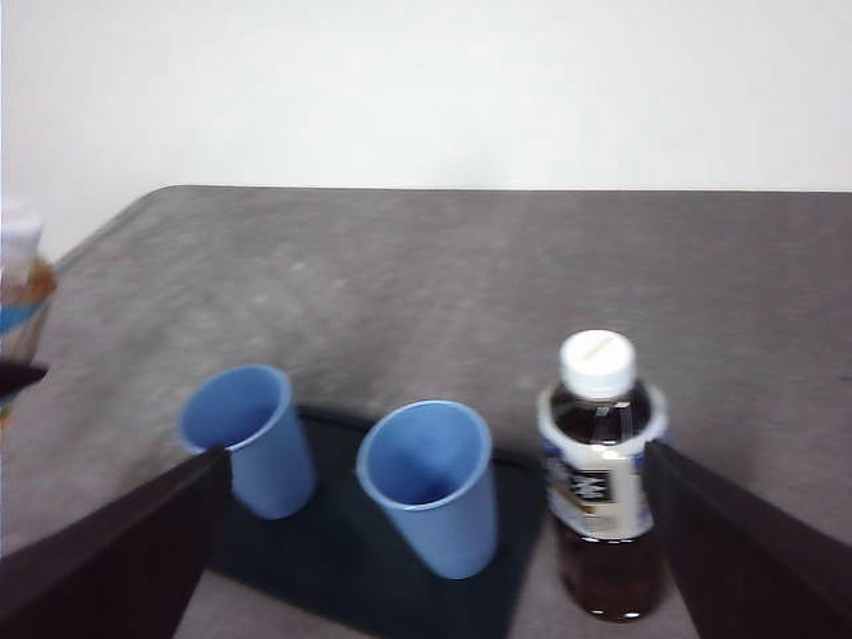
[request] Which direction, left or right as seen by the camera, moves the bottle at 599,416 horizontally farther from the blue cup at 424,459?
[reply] Right.
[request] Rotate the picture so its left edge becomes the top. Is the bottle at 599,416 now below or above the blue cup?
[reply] Below.
